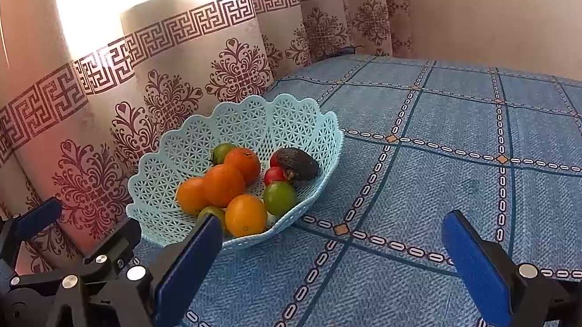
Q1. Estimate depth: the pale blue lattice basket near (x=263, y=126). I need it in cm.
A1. 32.6 cm.

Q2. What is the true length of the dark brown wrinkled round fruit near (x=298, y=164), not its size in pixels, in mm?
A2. 40 mm.

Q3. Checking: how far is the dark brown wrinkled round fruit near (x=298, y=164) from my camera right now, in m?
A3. 0.235 m.

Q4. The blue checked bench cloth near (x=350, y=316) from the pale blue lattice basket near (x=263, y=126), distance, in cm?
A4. 23.6 cm.

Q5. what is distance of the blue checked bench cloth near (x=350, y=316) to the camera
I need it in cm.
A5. 15.5 cm.

